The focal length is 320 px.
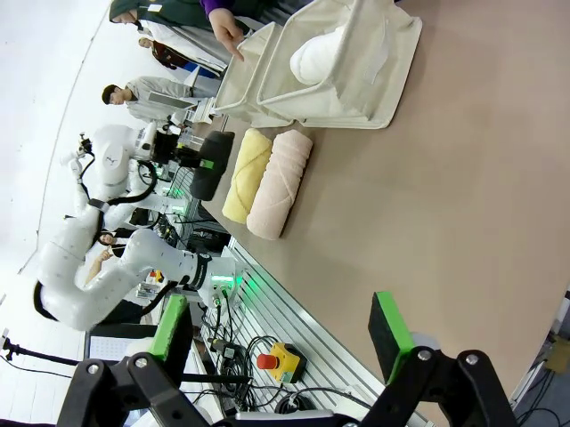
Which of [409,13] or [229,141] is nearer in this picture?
[409,13]

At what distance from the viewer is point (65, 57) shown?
4063 millimetres

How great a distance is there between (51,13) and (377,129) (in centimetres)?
629.1

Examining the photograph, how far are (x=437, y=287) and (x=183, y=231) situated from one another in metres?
1.954

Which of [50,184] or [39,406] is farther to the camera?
[50,184]

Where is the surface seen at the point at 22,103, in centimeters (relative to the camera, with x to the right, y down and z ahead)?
(-435.6, -193.8, 384.2)

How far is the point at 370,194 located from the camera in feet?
1.543

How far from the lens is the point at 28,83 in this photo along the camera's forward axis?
382.1cm

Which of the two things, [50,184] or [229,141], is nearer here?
[229,141]

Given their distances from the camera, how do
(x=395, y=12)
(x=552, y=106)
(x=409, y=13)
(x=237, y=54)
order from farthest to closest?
(x=237, y=54) → (x=409, y=13) → (x=395, y=12) → (x=552, y=106)

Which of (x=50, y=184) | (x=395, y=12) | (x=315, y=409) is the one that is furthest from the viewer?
(x=50, y=184)

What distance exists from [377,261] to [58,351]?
4.148m

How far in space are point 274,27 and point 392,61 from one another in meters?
0.344

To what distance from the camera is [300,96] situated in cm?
47.2

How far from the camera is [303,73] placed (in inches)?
23.36

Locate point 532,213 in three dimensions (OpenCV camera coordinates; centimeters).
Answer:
(24.7, -0.7, 25.9)

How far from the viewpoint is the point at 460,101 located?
0.358m

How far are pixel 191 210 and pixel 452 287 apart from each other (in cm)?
195.7

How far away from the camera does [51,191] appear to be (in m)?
4.404

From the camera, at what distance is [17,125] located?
12.706ft

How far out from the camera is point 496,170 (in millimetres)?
303

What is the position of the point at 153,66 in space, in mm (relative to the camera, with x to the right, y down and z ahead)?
(-2302, -2692, 4908)

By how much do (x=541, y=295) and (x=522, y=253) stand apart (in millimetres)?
48
